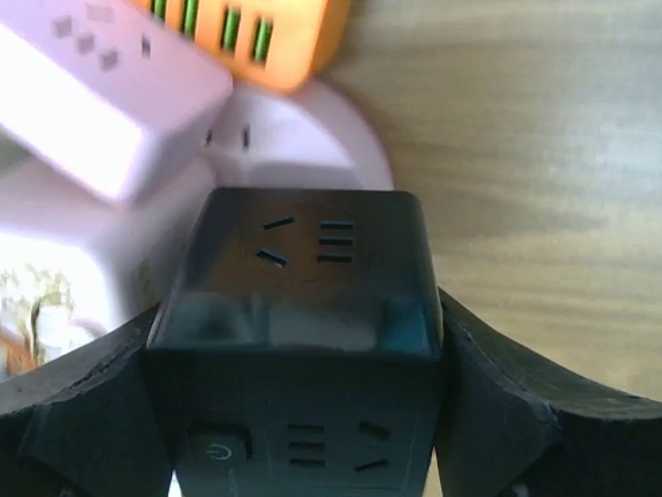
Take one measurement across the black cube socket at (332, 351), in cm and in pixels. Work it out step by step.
True span ≈ 5.6 cm
Edges: (148, 348), (440, 353)
Span in the image = √((440 - 148)² + (353 - 348)²) = 292 px
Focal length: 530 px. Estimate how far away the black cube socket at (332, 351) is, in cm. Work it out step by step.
Depth = focal length · true span / span in the image = 530 · 5.6 / 292 = 10.2 cm
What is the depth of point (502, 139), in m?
0.168
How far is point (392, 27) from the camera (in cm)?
16.0
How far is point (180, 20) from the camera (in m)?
0.144
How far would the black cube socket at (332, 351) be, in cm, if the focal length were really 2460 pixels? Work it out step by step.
Depth = focal length · true span / span in the image = 2460 · 5.6 / 292 = 47.2 cm
